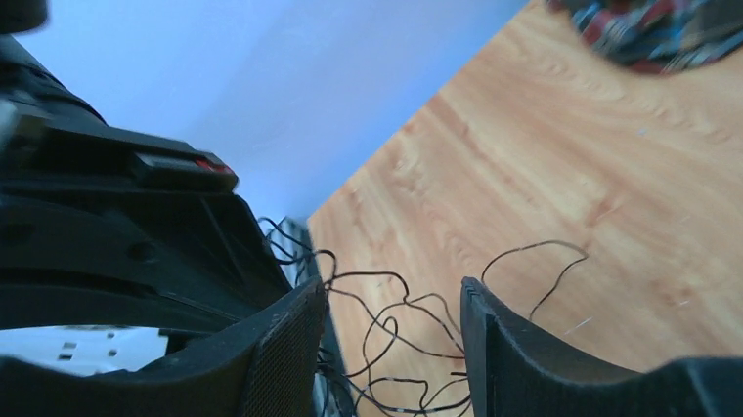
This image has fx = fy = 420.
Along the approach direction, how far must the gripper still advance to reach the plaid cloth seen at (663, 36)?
28.0 cm

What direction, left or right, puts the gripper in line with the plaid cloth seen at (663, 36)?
right

